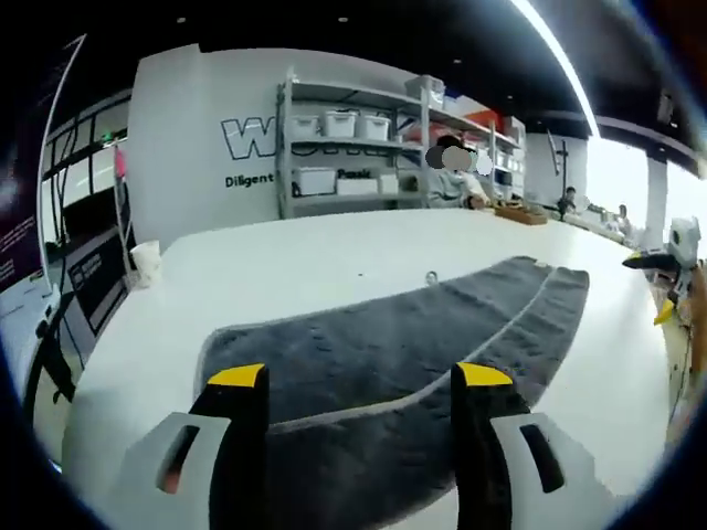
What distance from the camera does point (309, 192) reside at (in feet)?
7.163

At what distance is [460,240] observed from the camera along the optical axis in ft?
2.119

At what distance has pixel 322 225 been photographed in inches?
31.23

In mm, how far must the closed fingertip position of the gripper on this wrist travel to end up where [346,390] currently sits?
79

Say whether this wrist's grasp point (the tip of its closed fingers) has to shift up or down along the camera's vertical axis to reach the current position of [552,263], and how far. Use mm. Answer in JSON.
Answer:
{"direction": "up", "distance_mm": 53}

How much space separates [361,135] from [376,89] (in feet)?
1.758

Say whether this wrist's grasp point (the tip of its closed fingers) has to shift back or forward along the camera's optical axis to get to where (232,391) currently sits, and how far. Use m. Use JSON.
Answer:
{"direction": "back", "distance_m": 0.046}

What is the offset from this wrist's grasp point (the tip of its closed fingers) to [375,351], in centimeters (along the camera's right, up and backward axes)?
(2.0, -3.9, -10.4)

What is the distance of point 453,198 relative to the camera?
5.247 ft

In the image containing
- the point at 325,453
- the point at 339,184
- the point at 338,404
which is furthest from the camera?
the point at 339,184

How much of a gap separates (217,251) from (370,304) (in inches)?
18.18

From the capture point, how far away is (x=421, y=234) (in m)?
0.692

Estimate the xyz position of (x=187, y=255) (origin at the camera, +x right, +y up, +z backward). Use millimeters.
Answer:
(-465, 23, -517)

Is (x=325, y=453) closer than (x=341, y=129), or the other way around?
(x=325, y=453)

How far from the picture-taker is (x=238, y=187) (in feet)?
7.022

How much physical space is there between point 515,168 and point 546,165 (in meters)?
1.680

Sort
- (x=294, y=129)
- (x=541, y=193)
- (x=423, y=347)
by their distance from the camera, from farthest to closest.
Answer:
(x=541, y=193)
(x=294, y=129)
(x=423, y=347)

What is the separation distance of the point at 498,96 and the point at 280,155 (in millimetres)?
3992

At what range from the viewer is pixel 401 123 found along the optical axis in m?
2.725

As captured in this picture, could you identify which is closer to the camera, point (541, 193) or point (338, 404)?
point (338, 404)

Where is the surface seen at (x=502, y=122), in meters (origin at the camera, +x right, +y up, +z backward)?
(3.128, 3.078, -3.652)

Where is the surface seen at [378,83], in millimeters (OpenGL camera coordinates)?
(270, 2351, -2371)

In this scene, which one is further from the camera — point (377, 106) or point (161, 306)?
point (377, 106)

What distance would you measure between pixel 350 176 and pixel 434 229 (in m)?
2.191

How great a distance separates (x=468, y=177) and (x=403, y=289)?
1.758 meters

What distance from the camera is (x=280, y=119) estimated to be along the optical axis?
202.0cm

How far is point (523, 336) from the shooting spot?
22.8 cm
